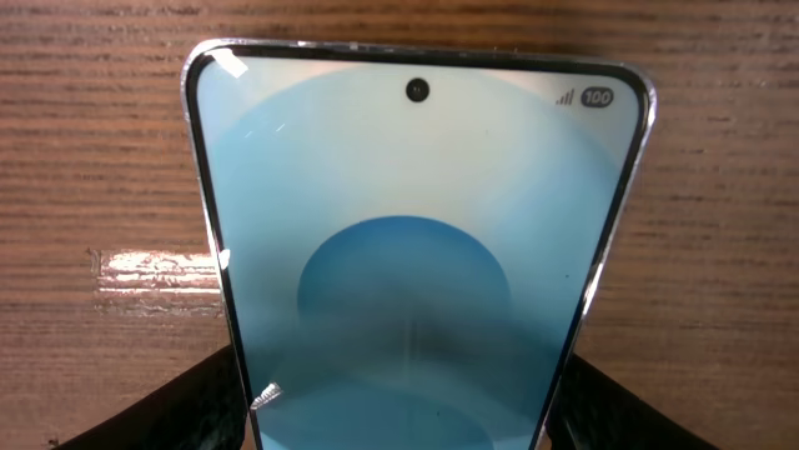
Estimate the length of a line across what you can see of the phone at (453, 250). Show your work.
Physical size ≈ 7.2 cm
Edges: (210, 242), (604, 256)
Apparent size = √((604 − 210)² + (256 − 242)²) = 394 px
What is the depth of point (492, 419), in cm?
9.2
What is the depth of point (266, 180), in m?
0.068
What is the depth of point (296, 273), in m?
0.076
